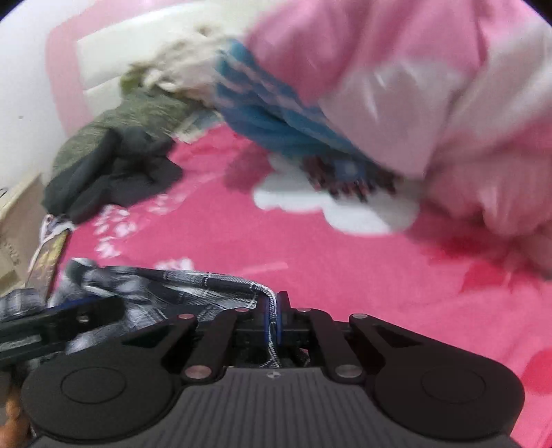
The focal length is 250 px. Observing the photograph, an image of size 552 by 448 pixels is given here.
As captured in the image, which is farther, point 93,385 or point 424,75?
point 424,75

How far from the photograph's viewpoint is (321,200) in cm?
26.5

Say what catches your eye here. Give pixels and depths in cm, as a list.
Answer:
- plaid garment (166,286): 17.8 cm
- duvet (397,86): 14.1 cm

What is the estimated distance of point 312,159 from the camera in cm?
32.1

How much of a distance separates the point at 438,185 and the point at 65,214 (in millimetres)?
480

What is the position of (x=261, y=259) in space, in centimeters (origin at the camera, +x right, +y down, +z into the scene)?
(-1.0, 1.9, 21.3)

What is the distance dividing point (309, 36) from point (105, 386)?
223 mm

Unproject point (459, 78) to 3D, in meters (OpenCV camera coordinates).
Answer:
(0.110, -0.095, 0.102)

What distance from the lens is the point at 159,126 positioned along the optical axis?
1.659 ft

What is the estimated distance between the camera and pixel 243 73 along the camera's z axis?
189 millimetres

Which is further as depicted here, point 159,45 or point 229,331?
point 159,45

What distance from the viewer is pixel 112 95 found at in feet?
1.875

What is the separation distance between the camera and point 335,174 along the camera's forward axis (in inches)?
11.40

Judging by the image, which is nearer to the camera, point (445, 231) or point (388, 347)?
point (388, 347)

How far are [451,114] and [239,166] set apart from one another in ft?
0.919

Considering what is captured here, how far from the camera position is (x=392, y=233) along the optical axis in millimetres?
213

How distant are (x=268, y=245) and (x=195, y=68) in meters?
0.461

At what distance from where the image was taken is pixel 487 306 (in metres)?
0.135
